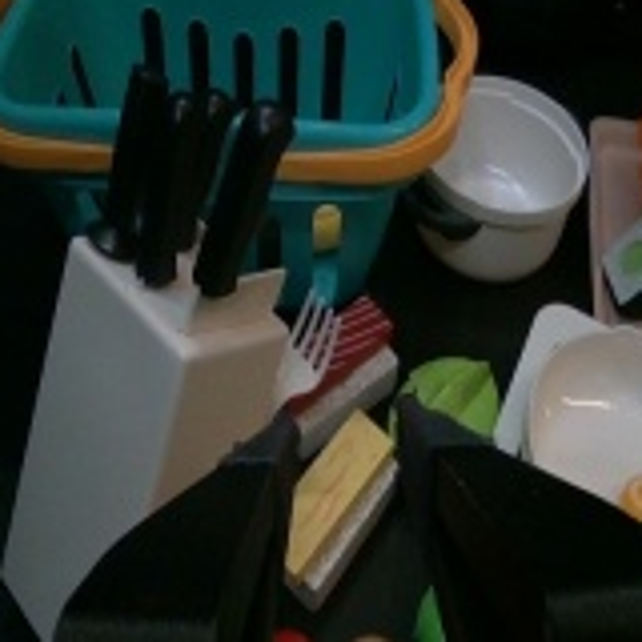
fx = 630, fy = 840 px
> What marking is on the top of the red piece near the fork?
It has thin, light-coloured stripes across it.
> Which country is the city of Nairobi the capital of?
Nairobi is the capital of Kenya.
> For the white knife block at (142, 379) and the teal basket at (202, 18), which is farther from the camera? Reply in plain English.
The teal basket is further away.
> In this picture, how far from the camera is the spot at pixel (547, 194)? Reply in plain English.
The spot at pixel (547, 194) sits about 50.4 centimetres away.
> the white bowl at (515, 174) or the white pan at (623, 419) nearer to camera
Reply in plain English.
The white pan is nearer the lens.
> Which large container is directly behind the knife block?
The teal basket
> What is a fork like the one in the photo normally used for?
It is used for picking up and eating food.
